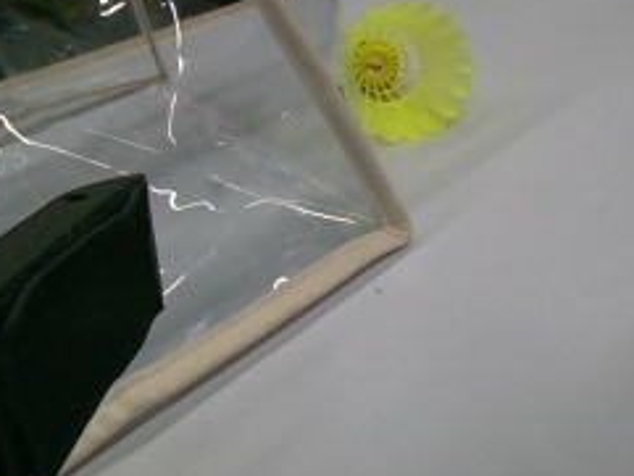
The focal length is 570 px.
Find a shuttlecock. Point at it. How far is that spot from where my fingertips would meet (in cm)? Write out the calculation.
Where the fingertips would meet: pixel (445, 230), depth ≈ 11.4 cm
Shuttlecock: pixel (406, 69), depth ≈ 27.6 cm
Forward = object depth − fingertip depth = 27.6 − 11.4 = 16.2 cm
Right of the fingertips ≈ -0.5 cm
Down from the fingertips ≈ -6.7 cm
Total distance = √(forward² + right² + down²) = √(16.2² + (-0.5)² + (-6.7)²) = 17.5 cm
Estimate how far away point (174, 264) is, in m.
0.214
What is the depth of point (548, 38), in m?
0.362
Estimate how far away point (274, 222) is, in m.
0.231
